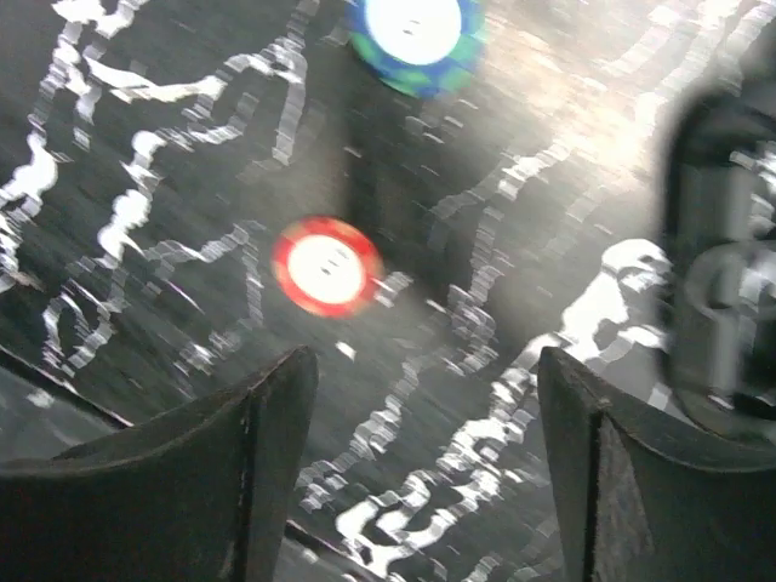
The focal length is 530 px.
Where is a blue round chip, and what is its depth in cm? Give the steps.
Pixel: (417, 41)
Edges: (355, 49), (480, 49)
Apparent size = 480 - 355 = 125 px
Real size ≈ 4.2 cm
Depth = focal length × real size / apparent size = 530 × 4.2 / 125 = 17.8 cm
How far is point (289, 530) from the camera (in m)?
0.26
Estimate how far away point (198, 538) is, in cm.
7.9
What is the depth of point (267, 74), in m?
0.18
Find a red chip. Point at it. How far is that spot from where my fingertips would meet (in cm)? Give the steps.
Where the fingertips would meet: pixel (424, 358), depth ≈ 14.9 cm
Red chip: pixel (327, 263), depth ≈ 20.5 cm
Forward = object depth - fingertip depth = 20.5 - 14.9 = 5.6 cm
Right of the fingertips ≈ -4.0 cm
Down from the fingertips ≈ -3.0 cm
Total distance = √(forward² + right² + down²) = √(5.6² + (-4.0)² + (-3.0)²) = 7.5 cm
